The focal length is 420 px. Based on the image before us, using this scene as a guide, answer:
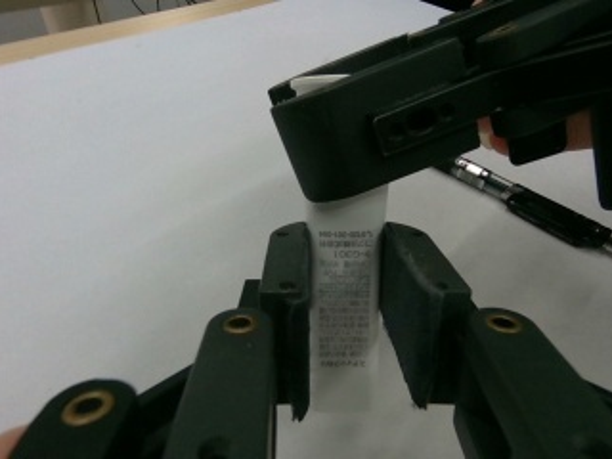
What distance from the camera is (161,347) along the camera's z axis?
6.29 inches

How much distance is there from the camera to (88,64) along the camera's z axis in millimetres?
323

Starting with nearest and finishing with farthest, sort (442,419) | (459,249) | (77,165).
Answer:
(442,419)
(459,249)
(77,165)

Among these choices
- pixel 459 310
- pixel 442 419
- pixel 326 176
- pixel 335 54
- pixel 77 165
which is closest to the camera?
pixel 459 310

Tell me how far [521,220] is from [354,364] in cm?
16.9

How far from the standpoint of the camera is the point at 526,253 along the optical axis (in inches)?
8.18

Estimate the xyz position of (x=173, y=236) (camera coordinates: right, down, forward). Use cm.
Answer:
(-6.4, 0.3, 20.1)

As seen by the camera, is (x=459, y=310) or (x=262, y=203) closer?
(x=459, y=310)

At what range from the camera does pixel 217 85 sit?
31.3 centimetres

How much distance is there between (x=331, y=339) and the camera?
9.6 centimetres

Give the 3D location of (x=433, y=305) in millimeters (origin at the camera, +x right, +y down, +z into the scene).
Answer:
(22, 13, 72)

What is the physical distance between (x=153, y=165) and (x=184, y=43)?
179 mm

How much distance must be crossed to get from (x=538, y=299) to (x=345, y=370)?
0.13 meters

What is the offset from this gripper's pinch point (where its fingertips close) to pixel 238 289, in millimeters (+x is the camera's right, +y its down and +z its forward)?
(-41, 19, 68)

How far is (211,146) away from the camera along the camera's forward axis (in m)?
0.26

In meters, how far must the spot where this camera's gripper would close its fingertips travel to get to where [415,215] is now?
0.12

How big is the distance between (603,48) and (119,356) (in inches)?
6.63

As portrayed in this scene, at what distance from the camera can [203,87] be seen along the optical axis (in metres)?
0.31

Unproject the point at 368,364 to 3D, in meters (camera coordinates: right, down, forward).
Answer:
(0.015, 0.032, 0.099)

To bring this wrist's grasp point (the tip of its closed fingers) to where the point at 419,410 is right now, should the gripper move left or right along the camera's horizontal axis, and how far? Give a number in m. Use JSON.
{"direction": "right", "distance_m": 0.030}

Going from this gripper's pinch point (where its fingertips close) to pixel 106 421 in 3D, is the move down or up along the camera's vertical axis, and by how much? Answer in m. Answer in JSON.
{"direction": "down", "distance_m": 0.018}

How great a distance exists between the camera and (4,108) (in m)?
0.27

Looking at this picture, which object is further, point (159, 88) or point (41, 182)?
point (159, 88)

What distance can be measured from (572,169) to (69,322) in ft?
0.96

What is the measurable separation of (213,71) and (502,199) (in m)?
0.23

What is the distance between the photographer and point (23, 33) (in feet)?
6.23

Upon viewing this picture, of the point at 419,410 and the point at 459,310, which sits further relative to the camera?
the point at 419,410
